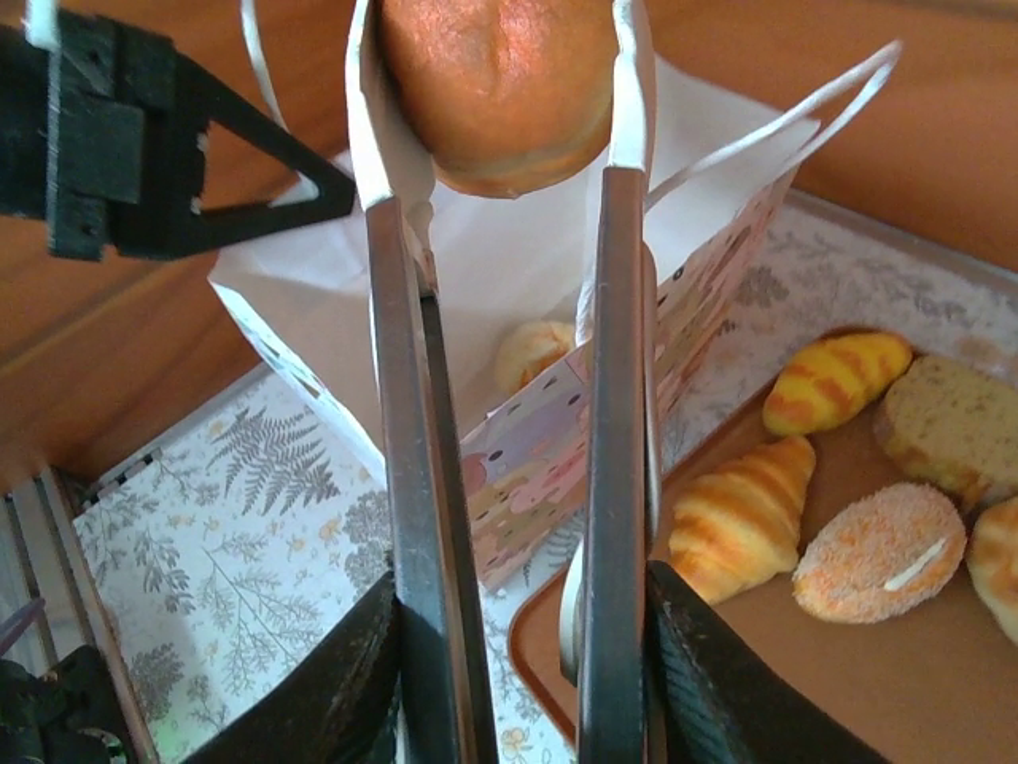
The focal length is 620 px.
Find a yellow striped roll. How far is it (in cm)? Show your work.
Position in the image: (835, 379)
Endpoints: (806, 346), (859, 411)
Apparent size = √((859 − 806)² + (411 − 346)²) = 84 px
Real size ≈ 6.0 cm
Depth = focal length × real size / apparent size = 620 × 6.0 / 84 = 44.3 cm
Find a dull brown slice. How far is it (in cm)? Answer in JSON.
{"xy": [955, 422], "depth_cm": 41.2}
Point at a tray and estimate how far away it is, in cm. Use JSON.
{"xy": [796, 669], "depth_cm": 36.9}
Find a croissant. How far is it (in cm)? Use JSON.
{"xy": [742, 518], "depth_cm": 38.3}
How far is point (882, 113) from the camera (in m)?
0.529
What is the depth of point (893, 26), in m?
0.482
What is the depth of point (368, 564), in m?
0.477
